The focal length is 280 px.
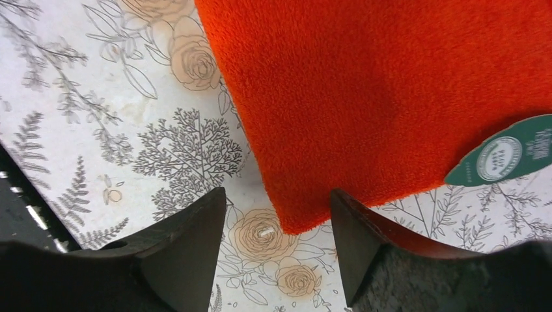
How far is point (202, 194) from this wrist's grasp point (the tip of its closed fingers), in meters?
0.046

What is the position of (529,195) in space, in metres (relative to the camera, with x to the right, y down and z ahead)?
(0.154, 0.022, 0.172)

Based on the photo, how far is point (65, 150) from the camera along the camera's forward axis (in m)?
0.152

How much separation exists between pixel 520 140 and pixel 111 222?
0.726 ft

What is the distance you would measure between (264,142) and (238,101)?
0.077 feet

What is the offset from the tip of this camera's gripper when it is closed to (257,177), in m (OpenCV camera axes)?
(-0.011, -0.007, 0.012)

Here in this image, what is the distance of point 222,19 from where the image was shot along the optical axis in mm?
119

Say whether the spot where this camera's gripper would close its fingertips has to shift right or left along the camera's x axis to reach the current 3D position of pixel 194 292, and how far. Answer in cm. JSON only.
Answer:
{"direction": "left", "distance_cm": 2.7}

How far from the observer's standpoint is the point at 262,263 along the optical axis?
182 mm

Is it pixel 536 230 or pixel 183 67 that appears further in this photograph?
pixel 536 230

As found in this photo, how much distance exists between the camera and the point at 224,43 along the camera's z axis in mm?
122

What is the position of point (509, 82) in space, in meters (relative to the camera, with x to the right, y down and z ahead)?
(0.101, -0.034, 0.122)

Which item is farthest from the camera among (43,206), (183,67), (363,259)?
(43,206)

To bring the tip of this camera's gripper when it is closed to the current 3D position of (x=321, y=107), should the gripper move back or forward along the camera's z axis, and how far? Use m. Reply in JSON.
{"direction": "back", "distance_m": 0.018}

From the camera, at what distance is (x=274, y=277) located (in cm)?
18.6

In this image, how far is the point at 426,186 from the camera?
0.476 ft

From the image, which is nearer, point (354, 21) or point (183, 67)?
point (354, 21)

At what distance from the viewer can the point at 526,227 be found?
0.590 feet

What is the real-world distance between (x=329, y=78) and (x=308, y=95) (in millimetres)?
11

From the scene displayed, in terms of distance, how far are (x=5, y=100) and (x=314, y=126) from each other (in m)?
0.157

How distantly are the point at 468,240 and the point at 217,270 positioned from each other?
16.4 centimetres

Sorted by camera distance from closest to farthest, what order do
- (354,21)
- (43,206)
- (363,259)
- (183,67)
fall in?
(363,259) < (354,21) < (183,67) < (43,206)

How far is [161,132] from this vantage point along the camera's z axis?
151 mm

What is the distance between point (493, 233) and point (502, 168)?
64 mm

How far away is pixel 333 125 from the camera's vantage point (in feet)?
0.440

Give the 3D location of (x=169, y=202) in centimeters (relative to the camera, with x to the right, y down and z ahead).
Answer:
(-6.4, 2.5, 16.5)

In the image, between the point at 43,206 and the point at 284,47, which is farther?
the point at 43,206
